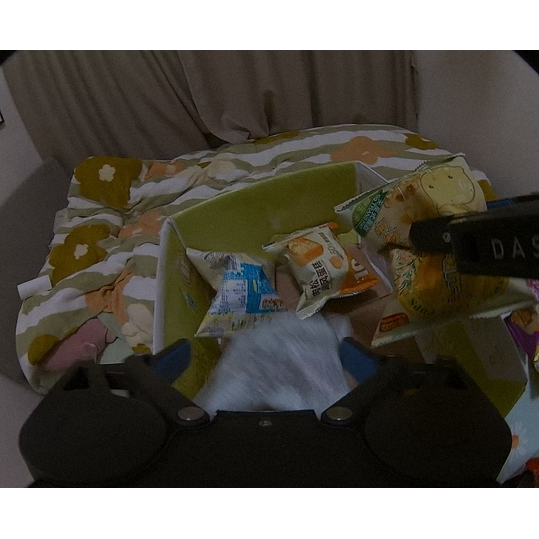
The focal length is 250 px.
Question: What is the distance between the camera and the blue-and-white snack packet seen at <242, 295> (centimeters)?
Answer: The blue-and-white snack packet seen at <242, 295> sits about 23.5 centimeters away.

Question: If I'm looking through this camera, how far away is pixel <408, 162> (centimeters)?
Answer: It's about 76.6 centimeters away.

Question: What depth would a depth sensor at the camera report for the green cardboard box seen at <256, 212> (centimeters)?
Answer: About 29.0 centimeters.

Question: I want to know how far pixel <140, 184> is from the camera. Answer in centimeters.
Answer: About 85.6 centimeters.

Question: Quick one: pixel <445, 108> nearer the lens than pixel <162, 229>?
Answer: no

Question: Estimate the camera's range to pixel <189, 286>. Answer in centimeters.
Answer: It's 25.7 centimeters away.

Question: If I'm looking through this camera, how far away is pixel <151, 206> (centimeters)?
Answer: About 86.5 centimeters.

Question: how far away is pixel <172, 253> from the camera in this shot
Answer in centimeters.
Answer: Somewhere near 24.0 centimeters.

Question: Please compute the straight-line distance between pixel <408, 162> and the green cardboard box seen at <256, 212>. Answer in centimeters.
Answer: Around 82.5 centimeters.

